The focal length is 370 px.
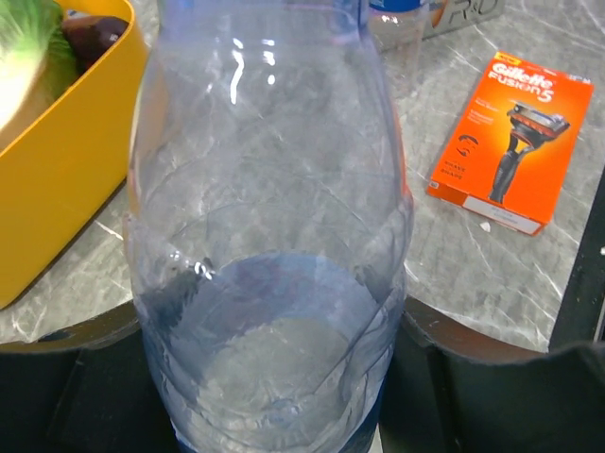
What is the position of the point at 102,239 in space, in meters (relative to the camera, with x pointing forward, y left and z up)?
(0.348, 0.188, -0.010)

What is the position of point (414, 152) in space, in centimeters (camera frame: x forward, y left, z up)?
(36.6, -11.2, 7.6)

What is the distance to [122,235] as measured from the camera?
1.142 feet

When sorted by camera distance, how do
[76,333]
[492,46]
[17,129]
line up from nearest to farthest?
[76,333] → [17,129] → [492,46]

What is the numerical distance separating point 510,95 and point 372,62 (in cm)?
14.1

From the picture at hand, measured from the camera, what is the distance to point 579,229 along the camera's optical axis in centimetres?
31.4

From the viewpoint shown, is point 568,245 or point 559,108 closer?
point 568,245

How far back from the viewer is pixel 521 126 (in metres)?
0.343

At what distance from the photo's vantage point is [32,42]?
0.949ft

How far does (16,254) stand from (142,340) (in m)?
0.283

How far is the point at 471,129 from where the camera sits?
0.346 m

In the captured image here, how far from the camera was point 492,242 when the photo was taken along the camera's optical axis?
315 millimetres

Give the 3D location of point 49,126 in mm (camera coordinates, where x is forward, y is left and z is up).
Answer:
(267, 184, 75)

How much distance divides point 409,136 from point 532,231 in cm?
14.5

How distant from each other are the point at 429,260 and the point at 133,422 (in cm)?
27.4

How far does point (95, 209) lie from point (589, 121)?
19.47 inches

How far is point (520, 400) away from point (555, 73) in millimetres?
451

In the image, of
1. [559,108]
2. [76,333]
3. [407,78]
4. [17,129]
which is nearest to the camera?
[76,333]

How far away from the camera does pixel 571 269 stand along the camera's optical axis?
300 millimetres

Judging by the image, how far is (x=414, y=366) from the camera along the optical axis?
0.079 m

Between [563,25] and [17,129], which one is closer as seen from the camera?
[17,129]

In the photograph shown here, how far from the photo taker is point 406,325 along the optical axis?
89mm

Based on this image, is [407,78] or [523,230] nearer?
[523,230]
